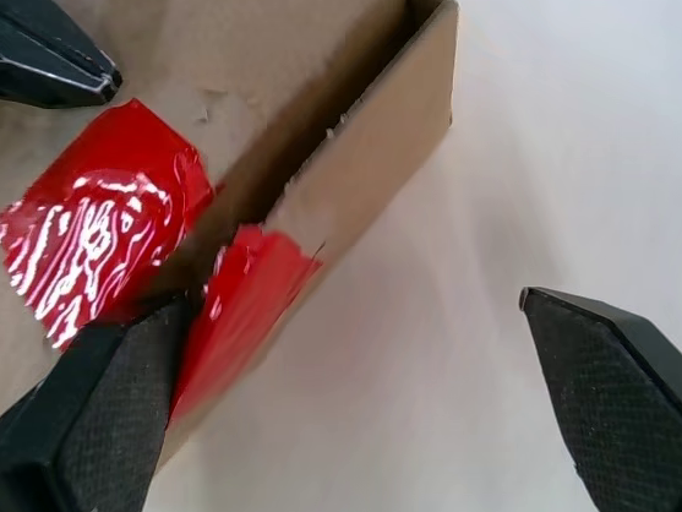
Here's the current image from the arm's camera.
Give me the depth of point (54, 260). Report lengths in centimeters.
Somewhere near 9.6 cm.
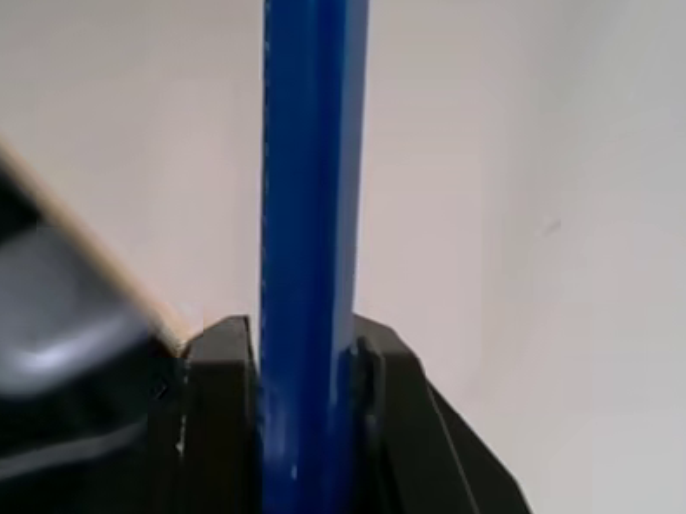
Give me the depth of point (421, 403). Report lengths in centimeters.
Somewhere near 7.7 cm.
